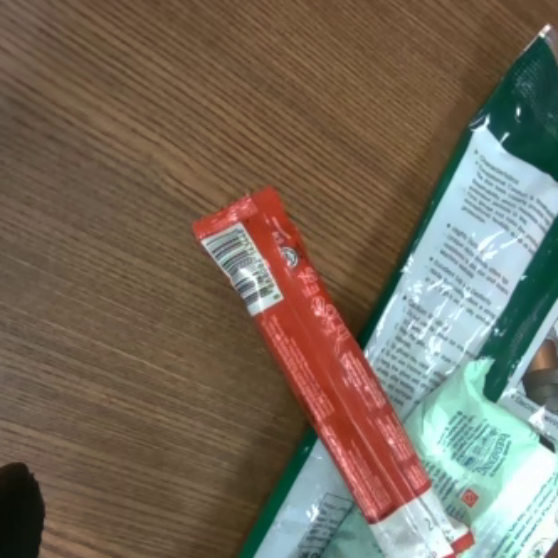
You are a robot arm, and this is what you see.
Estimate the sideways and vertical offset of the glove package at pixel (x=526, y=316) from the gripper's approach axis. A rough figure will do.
Right: 9 centimetres; down: 4 centimetres
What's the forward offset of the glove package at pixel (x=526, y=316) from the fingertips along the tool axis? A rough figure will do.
13 centimetres
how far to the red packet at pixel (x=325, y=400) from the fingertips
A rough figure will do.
9 centimetres
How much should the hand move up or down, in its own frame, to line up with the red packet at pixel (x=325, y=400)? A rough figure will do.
Down: 4 centimetres
